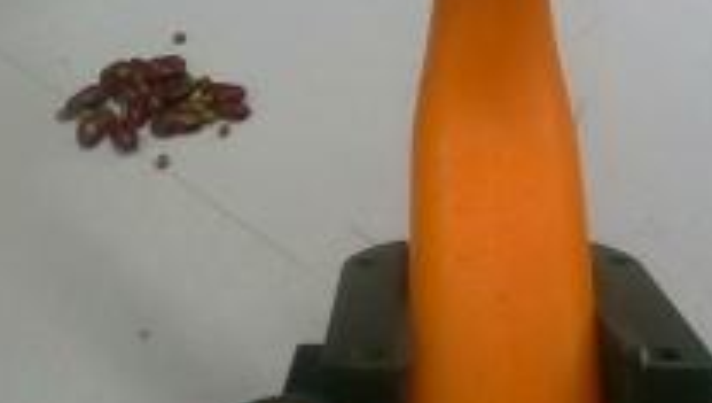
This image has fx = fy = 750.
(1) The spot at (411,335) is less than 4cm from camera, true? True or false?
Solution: false
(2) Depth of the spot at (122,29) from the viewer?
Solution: 32.2cm
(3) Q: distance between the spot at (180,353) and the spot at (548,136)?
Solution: 15.0cm
